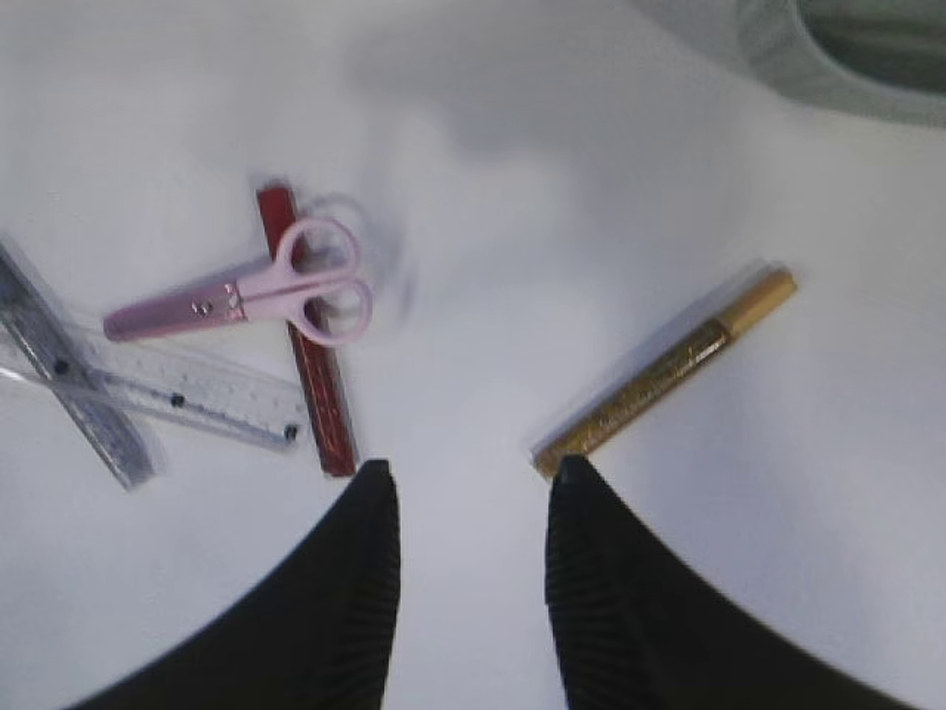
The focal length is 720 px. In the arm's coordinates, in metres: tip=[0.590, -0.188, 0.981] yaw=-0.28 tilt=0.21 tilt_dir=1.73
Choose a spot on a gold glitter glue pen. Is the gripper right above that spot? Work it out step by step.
Gold glitter glue pen: at (707, 340)
Where the gripper would land: (501, 282)
Error right in the picture ≈ 0.084 m
Error up in the picture ≈ -0.021 m
Picture right, in the arm's axes = (cos(yaw), sin(yaw)) = (cos(-0.28), sin(-0.28)) = (0.961, -0.276)
Picture up, in the arm's axes = (-sin(yaw), cos(yaw)) = (0.276, 0.961)
Move = error right · picture right + error up · picture up = 0.084 · (0.961, -0.276) + (-0.021) · (0.276, 0.961) = (0.075, -0.043) m
Target = tip + move = (0.590, -0.188) + (0.075, -0.043) = (0.665, -0.231) m
Distance to move = √(0.075² + (-0.043)²) = 0.086 m
Lined up (within 0.02 m)? 0.086 ≥ 0.02, so no
